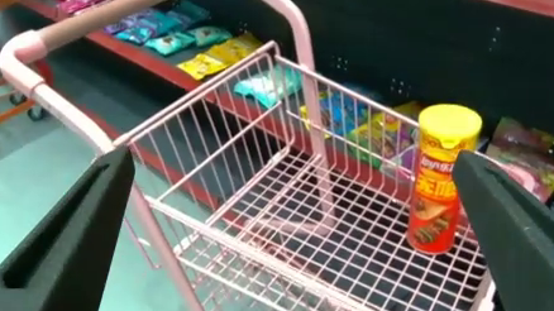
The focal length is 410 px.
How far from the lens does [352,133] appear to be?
893 millimetres

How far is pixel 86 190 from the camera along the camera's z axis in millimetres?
103

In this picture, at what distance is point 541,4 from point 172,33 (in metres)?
1.01

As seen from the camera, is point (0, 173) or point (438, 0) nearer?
point (438, 0)

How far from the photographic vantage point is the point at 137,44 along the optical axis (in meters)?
1.24

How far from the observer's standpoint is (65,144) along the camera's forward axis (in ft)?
5.45

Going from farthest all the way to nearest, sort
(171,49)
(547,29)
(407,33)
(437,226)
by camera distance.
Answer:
(171,49) → (407,33) → (547,29) → (437,226)

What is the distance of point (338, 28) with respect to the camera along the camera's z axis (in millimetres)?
1059

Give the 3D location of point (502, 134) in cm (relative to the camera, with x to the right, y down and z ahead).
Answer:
(49.4, -4.4, 91.4)

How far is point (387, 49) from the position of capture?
3.289 ft

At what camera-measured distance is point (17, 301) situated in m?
0.07

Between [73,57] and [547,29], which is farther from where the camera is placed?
[73,57]

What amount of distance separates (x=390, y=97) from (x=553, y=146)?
0.37 metres

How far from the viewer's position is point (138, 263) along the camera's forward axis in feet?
3.90

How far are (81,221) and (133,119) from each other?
168.3cm

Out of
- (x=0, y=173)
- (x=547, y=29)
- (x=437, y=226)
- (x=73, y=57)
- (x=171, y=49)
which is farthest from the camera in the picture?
(x=73, y=57)

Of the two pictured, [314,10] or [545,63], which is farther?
[314,10]

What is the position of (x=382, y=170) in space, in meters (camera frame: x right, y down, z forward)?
(0.209, 0.030, 0.820)

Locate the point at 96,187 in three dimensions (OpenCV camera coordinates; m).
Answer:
(-0.046, 0.008, 0.103)

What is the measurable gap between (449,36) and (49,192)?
54.76 inches

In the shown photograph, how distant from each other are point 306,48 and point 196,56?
0.58m

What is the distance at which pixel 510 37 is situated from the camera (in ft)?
2.69

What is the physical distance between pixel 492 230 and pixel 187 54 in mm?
1160
